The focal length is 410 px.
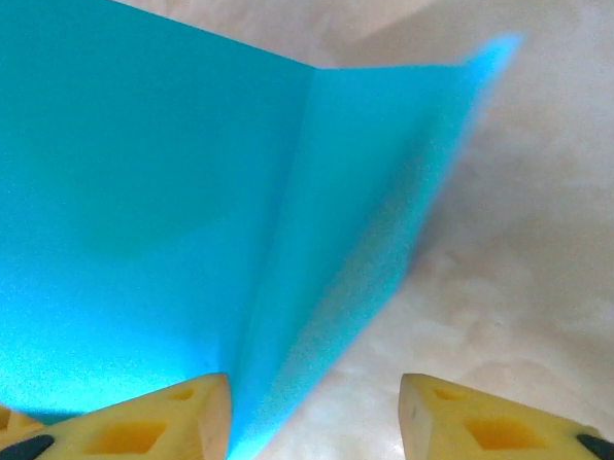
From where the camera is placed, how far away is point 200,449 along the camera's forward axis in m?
0.07

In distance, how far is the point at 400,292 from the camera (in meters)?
0.13

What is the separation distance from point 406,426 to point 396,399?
50 mm

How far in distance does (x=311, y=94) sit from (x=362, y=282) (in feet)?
0.22

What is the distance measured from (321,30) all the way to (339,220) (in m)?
0.08

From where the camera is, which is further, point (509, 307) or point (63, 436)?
point (509, 307)

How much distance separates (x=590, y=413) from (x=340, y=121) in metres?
0.11

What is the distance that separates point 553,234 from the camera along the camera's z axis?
0.10m

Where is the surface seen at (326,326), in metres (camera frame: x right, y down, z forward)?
(0.007, 0.035, 0.144)

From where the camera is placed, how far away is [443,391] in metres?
0.08

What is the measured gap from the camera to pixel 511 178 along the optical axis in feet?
0.35

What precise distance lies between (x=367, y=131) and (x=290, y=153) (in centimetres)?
2.7

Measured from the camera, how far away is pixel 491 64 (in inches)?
4.40

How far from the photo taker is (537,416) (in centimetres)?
6.8

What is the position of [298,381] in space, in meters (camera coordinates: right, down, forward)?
(-0.003, 0.059, 0.155)

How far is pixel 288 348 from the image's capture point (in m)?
0.14

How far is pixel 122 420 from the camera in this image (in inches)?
2.73

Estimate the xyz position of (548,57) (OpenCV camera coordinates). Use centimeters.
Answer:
(6.1, -4.4, 10.2)

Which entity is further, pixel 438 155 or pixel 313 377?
pixel 313 377

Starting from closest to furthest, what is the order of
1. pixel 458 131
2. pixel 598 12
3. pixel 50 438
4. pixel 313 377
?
pixel 50 438, pixel 598 12, pixel 458 131, pixel 313 377

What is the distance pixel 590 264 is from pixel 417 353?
0.06m

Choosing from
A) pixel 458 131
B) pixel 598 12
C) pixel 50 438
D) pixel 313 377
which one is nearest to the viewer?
pixel 50 438
